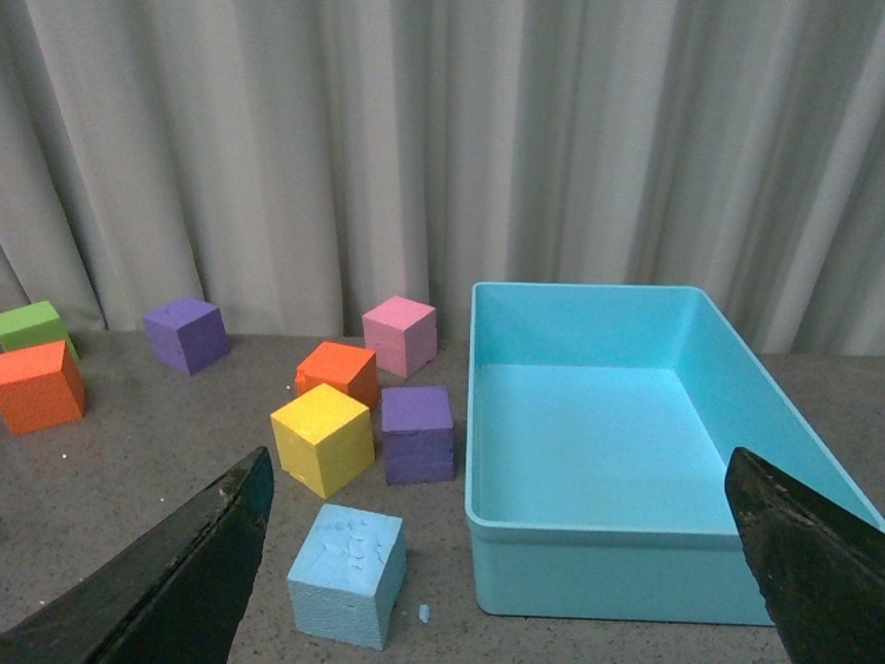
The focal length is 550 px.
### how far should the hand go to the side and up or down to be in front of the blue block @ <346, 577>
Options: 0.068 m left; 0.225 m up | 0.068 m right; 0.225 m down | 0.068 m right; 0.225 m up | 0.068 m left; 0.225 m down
0.068 m left; 0.225 m down

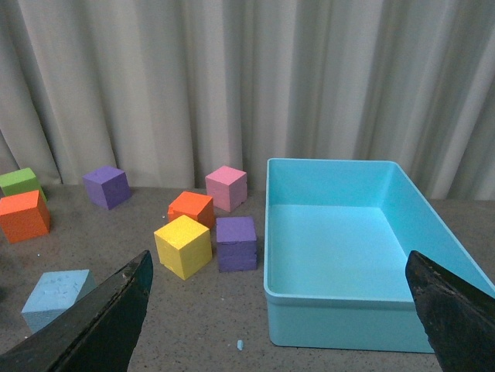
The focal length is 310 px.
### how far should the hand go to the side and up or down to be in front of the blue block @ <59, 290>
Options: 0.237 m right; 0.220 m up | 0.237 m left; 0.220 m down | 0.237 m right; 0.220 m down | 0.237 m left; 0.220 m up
0.237 m left; 0.220 m down

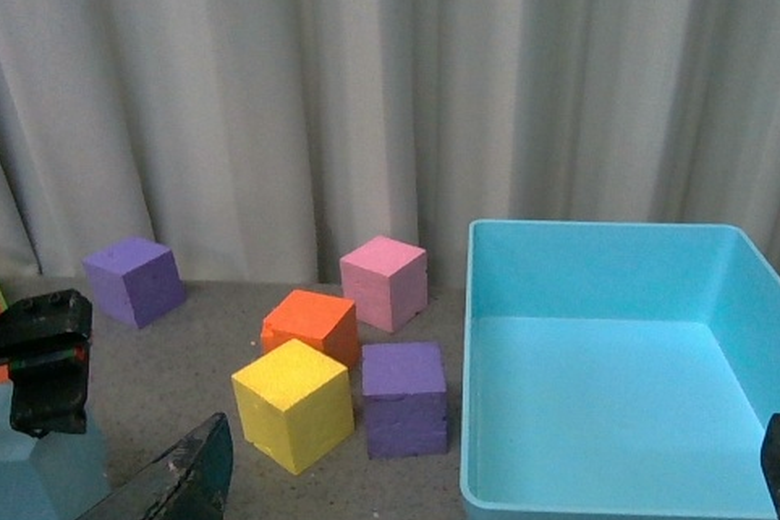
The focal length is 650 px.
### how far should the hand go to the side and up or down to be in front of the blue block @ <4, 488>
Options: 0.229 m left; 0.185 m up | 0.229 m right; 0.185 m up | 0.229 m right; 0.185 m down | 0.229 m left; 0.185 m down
0.229 m left; 0.185 m down

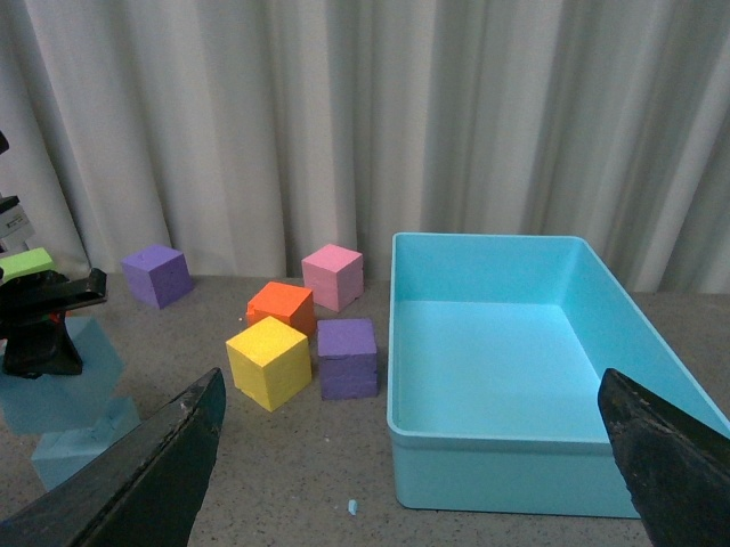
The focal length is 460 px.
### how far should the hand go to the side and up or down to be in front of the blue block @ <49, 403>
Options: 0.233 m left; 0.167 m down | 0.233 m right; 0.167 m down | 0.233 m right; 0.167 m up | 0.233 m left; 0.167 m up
0.233 m left; 0.167 m down

